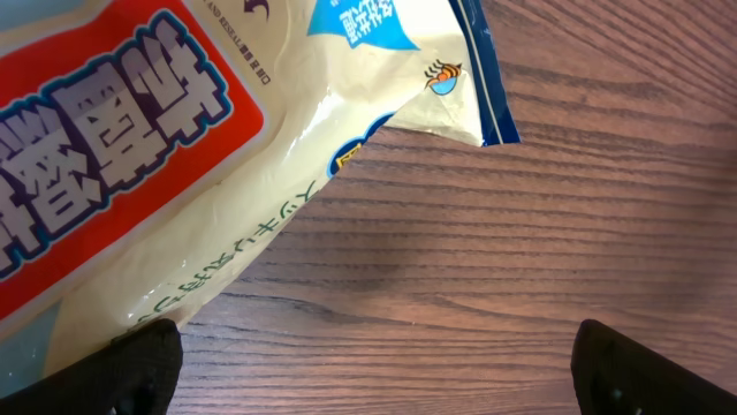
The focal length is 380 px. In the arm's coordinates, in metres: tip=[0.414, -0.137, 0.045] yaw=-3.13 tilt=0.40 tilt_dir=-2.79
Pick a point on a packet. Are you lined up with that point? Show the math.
Packet: at (192, 107)
Spot straight below the gripper: (316, 255)
Error right in the image ≈ -0.033 m
Error up in the image ≈ 0.057 m
Image right, in the arm's axes = (cos(yaw), sin(yaw)) = (cos(-3.13), sin(-3.13)) = (-1.000, -0.012)
Image up, in the arm's axes = (-sin(yaw), cos(yaw)) = (0.012, -1.000)
Move = error right * image right + error up * image up = -0.033 * (-1.000, -0.012) + 0.057 * (0.012, -1.000) = (0.034, -0.057) m
Goal = tip + move = (0.414, -0.137) + (0.034, -0.057) = (0.448, -0.194) m
Distance to move = sqrt(0.034^2 + (-0.057)^2) = 0.066 m
Lined up (within 0.02 m)? 0.066 >= 0.02, so no
